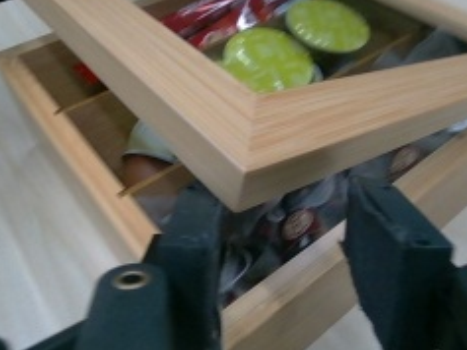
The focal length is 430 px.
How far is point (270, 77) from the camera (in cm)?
22.6
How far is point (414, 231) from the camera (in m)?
0.076
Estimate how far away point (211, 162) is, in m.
0.091
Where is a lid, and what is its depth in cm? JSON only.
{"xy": [328, 26], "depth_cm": 26.5}
